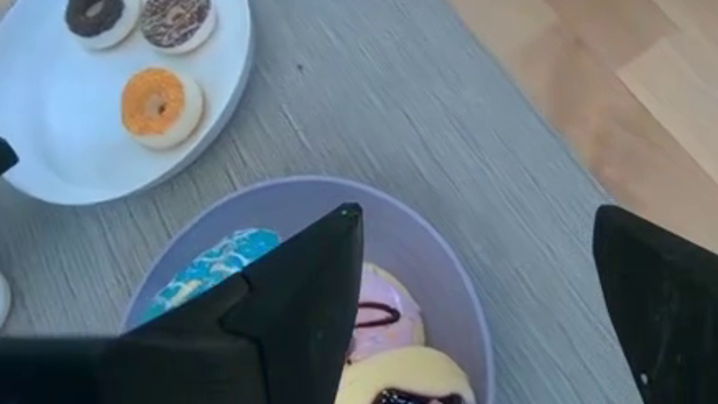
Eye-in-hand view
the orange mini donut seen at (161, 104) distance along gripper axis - 8.7 in.
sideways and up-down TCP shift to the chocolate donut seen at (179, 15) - Left 7.2 in and up 0.6 in.
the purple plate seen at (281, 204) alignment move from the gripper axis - Left 3.9 in and down 3.1 in.
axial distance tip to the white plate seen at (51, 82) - 10.6 in.
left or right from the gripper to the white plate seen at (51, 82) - Left.
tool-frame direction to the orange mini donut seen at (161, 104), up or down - Down.
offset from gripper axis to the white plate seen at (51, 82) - Left 11.1 in and down 1.2 in.
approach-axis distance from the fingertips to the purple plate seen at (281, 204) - 6.9 in.
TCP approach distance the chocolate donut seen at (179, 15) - 10.5 in.
